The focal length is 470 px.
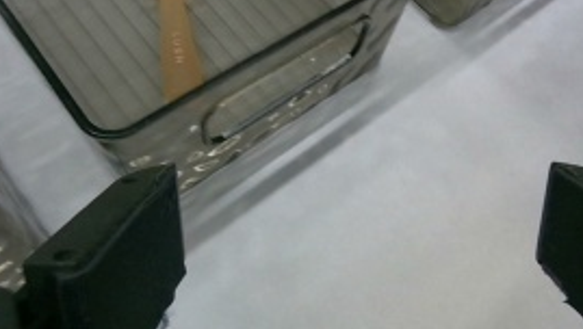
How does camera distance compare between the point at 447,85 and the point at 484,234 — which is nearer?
the point at 484,234

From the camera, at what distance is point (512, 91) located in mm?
262

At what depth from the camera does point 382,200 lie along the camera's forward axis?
227 millimetres

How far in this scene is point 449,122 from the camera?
0.817 feet

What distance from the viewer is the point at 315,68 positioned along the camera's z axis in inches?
8.20

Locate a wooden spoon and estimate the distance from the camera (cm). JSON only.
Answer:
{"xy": [172, 5], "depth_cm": 24.6}

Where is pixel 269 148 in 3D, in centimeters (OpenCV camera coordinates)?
(-1.0, -0.8, 23.2)

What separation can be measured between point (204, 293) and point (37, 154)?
99 millimetres

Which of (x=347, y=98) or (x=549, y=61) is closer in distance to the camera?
(x=347, y=98)

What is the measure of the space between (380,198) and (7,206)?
152 millimetres

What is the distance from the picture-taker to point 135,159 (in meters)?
0.161

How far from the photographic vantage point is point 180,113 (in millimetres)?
156

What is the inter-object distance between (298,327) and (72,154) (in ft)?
0.421

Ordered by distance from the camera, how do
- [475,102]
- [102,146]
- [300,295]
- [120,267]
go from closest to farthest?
1. [120,267]
2. [102,146]
3. [300,295]
4. [475,102]

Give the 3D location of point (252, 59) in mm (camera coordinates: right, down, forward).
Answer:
(-13, -36, 160)

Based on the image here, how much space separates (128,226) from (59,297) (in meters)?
0.016

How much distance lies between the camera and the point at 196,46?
0.249m

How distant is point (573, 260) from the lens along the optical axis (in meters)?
0.084
